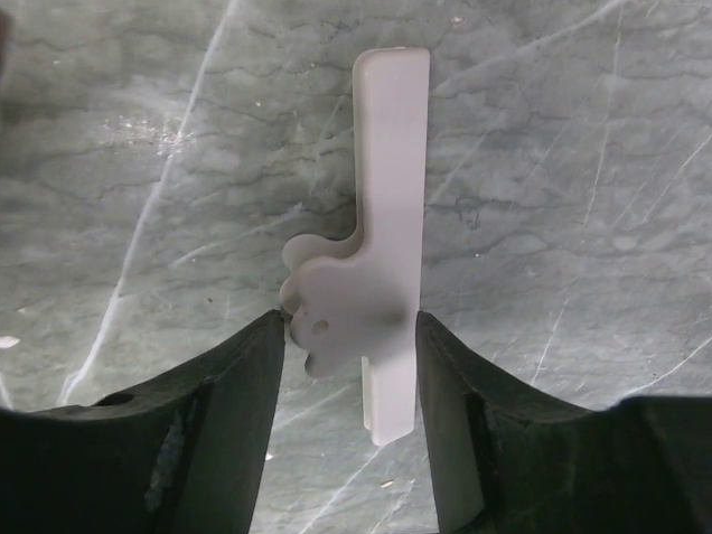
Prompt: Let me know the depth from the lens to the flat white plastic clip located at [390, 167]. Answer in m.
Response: The z-distance from the camera to the flat white plastic clip located at [390, 167] is 0.124m.

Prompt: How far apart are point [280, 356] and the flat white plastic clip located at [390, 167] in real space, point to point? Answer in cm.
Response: Point [280, 356] and the flat white plastic clip located at [390, 167] are 6.7cm apart.

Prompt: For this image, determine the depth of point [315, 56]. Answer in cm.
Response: Looking through the camera, point [315, 56] is about 11.4cm away.

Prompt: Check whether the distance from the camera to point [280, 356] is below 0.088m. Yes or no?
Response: No

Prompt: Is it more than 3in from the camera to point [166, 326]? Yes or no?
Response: Yes

